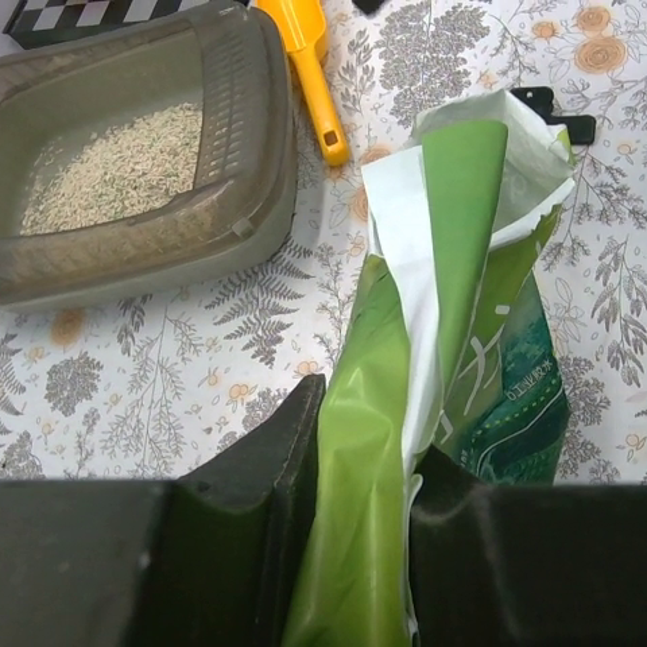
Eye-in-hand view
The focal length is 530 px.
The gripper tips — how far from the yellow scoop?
Distance is 43.6 centimeters.
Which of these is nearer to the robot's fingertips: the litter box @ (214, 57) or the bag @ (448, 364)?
It's the bag that's closer.
